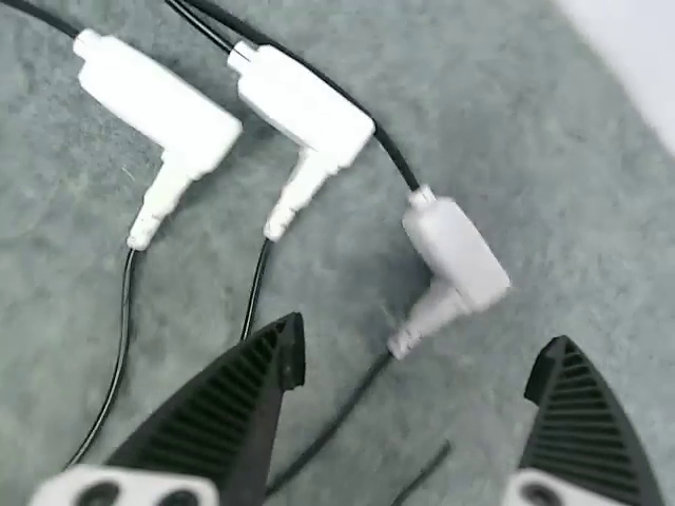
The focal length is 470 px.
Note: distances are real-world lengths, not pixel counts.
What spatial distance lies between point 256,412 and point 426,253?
0.443ft

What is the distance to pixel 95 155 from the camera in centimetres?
17.6

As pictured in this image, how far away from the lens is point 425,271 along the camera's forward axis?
0.231 m

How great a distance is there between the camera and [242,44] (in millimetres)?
176

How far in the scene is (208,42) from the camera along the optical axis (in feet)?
0.620

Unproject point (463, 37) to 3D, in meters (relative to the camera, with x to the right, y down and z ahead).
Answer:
(0.057, -0.106, 0.234)

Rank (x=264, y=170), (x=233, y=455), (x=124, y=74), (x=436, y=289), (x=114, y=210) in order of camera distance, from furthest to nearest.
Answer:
(x=436, y=289) → (x=264, y=170) → (x=114, y=210) → (x=124, y=74) → (x=233, y=455)

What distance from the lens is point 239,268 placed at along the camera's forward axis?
198mm

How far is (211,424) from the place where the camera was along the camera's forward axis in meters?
0.088

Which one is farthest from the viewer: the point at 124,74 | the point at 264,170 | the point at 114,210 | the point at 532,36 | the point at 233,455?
the point at 532,36

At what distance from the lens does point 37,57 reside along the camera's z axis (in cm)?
16.8

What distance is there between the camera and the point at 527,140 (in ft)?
0.821

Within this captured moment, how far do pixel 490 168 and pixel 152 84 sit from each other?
162mm

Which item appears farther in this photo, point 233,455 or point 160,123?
point 160,123

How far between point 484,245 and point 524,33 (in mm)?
119

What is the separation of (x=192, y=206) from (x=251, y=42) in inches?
2.77

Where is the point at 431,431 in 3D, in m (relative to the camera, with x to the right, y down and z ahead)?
(0.042, 0.088, 0.236)

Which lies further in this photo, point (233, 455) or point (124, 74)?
point (124, 74)

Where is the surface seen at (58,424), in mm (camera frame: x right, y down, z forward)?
(-107, 63, 176)

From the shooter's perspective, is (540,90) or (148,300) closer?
(148,300)

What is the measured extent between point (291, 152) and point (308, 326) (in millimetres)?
77

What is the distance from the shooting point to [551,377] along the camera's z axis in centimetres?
10.5

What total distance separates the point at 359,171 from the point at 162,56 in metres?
0.091
